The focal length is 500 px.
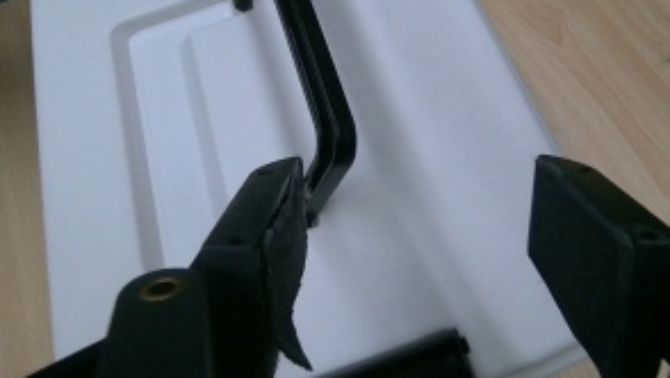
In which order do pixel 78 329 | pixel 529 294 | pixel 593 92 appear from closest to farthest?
pixel 529 294 < pixel 78 329 < pixel 593 92

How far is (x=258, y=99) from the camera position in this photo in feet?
0.65

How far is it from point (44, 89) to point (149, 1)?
56mm

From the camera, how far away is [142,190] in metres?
0.19

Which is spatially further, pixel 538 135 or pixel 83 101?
pixel 83 101

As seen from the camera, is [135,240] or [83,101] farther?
[83,101]

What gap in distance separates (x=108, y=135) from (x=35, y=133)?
8.67 inches

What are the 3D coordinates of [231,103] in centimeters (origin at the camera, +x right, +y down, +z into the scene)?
(-4.1, -3.4, 20.1)

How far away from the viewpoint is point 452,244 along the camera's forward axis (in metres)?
0.16

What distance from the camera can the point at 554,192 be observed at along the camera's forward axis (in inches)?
3.45

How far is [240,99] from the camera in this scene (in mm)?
200

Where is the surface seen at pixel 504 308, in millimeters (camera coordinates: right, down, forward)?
(52, 36, 148)

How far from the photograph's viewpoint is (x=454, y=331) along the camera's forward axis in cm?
14.5

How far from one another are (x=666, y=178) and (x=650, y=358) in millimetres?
269

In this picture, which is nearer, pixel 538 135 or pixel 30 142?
pixel 538 135

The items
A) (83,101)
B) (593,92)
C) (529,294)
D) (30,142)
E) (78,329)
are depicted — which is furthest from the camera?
(30,142)

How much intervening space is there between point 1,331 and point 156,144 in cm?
21.6

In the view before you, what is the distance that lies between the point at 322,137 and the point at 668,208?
0.25 m

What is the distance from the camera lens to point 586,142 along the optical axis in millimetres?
303

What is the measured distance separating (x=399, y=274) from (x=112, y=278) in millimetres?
99

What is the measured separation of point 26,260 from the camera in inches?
13.51

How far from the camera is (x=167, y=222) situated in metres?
0.19

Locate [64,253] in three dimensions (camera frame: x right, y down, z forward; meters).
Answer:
(-0.094, 0.022, 0.184)
